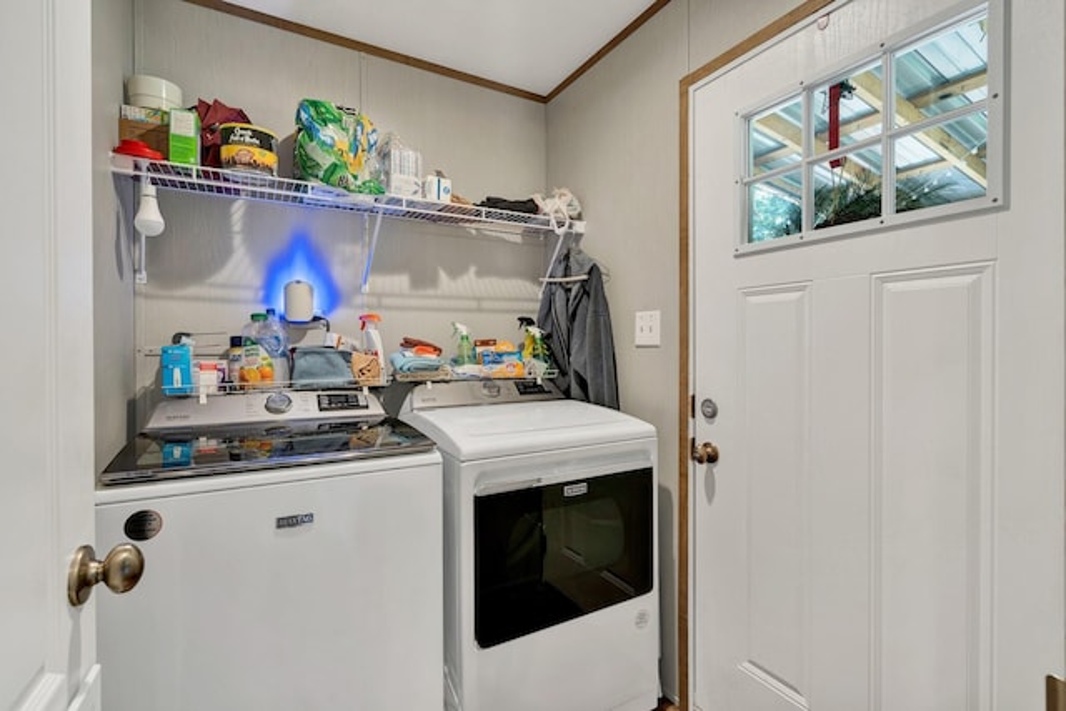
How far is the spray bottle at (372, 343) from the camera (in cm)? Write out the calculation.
Edge pixels: (372, 312), (380, 383)
Physical size ≈ 27.8 cm
Size in pixels = sqrt((380 - 372)^2 + (383 - 312)^2) = 71 px
Focal length ≈ 480 px
Distance = focal length * physical size / size in pixels = 480 * 27.8 / 71 = 187.9 cm
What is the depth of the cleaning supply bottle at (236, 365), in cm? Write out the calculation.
Edge pixels: (240, 335), (239, 388)
Physical size ≈ 18.2 cm
Size in pixels = sqrt((240 - 239)^2 + (388 - 335)^2) = 53 px
Distance = focal length * physical size / size in pixels = 480 * 18.2 / 53 = 164.8 cm
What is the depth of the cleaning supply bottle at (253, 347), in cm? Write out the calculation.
Edge pixels: (256, 312), (256, 385)
Physical size ≈ 25.4 cm
Size in pixels = 385 - 312 = 73 px
Distance = focal length * physical size / size in pixels = 480 * 25.4 / 73 = 167.0 cm
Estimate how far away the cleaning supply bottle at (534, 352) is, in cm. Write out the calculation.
Edge pixels: (525, 316), (542, 379)
Physical size ≈ 29.2 cm
Size in pixels = sqrt((542 - 525)^2 + (379 - 316)^2) = 65 px
Distance = focal length * physical size / size in pixels = 480 * 29.2 / 65 = 215.6 cm
